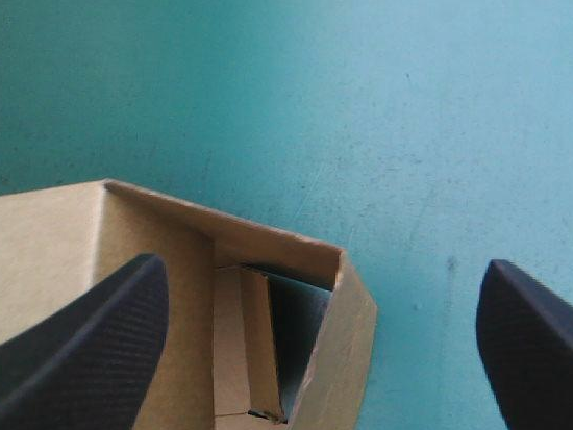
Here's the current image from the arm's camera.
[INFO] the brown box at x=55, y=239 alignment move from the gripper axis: 10.7 cm to the left, 3.2 cm down
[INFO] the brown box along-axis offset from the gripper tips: 8.1 cm
